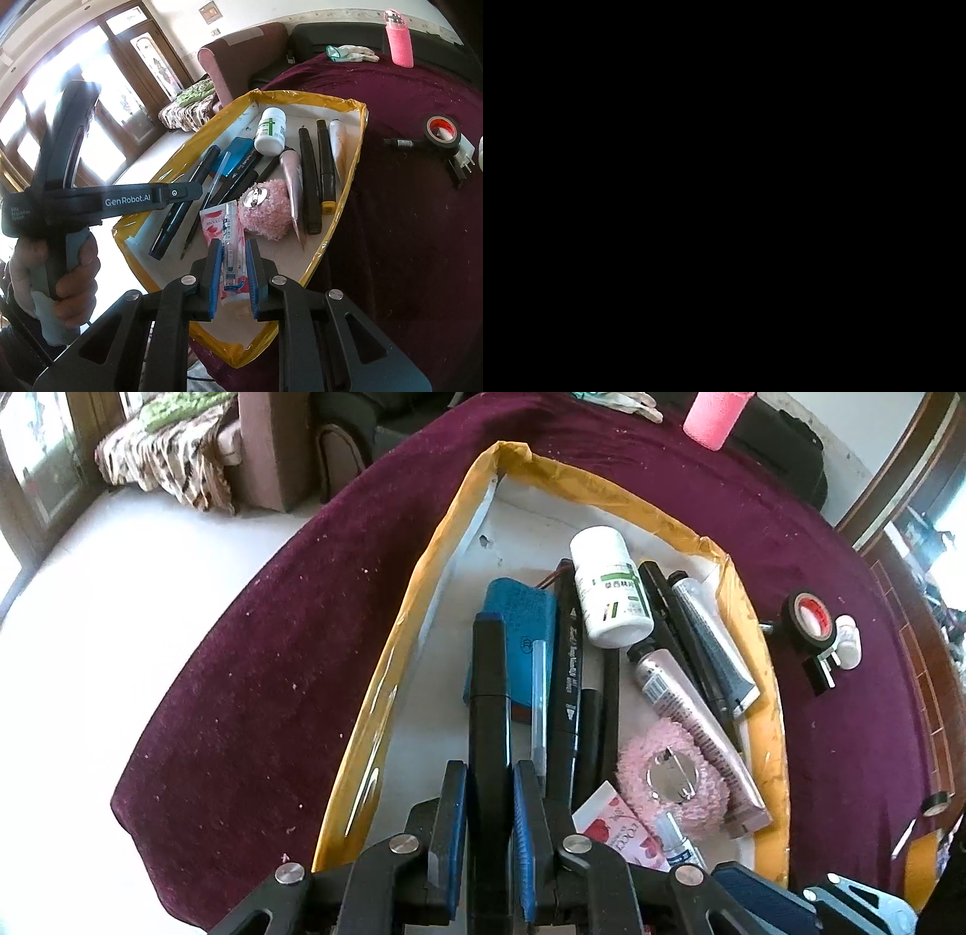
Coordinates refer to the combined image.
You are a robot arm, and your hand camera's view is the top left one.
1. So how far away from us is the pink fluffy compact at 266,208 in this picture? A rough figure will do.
Roughly 14 centimeters.
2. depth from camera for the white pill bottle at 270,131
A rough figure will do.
Roughly 19 centimeters.
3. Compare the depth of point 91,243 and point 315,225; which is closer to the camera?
Point 91,243.
